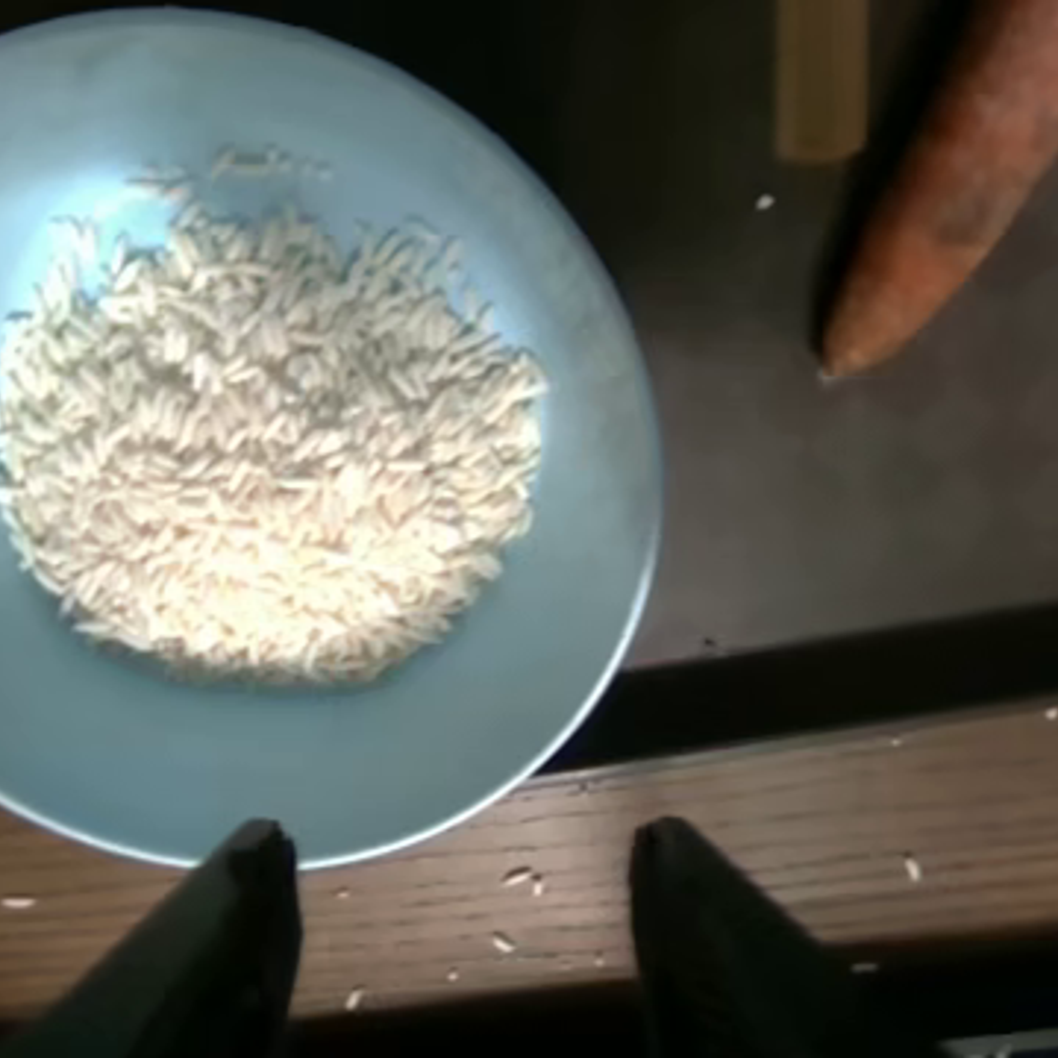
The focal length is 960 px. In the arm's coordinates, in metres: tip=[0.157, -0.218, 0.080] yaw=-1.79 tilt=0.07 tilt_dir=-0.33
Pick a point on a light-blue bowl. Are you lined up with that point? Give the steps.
Light-blue bowl: pixel (136, 759)
Going straight down, the gripper lands at: (446, 566)
Gap right in the image ≈ -0.051 m
Gap up in the image ≈ -0.028 m
Image right, in the arm's axes = (cos(yaw), sin(yaw)) = (cos(-1.79), sin(-1.79)) = (-0.217, -0.976)
Image up, in the arm's axes = (-sin(yaw), cos(yaw)) = (0.976, -0.217)
Move = gap right · image right + gap up · image up = -0.051 · (-0.217, -0.976) + (-0.028) · (0.976, -0.217) = (-0.016, 0.056) m
Goal = tip + move = (0.157, -0.218) + (-0.016, 0.056) = (0.141, -0.162) m
Distance to move = √((-0.016)² + 0.056²) = 0.058 m
Lined up (within 0.02 m)? 0.058 ≥ 0.02, so no
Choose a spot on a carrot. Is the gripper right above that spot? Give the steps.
Carrot: pixel (1044, 48)
Going straight down, the gripper lands at: (446, 566)
Gap right in the image ≈ 0.079 m
Gap up in the image ≈ 0.080 m
Image right, in the arm's axes = (cos(yaw), sin(yaw)) = (cos(-1.79), sin(-1.79)) = (-0.217, -0.976)
Image up, in the arm's axes = (-sin(yaw), cos(yaw)) = (0.976, -0.217)
Move = gap right · image right + gap up · image up = 0.079 · (-0.217, -0.976) + 0.080 · (0.976, -0.217) = (0.061, -0.094) m
Goal = tip + move = (0.157, -0.218) + (0.061, -0.094) = (0.218, -0.312) m
Distance to move = √(0.061² + (-0.094)²) = 0.112 m
Lined up (within 0.02 m)? 0.112 ≥ 0.02, so no
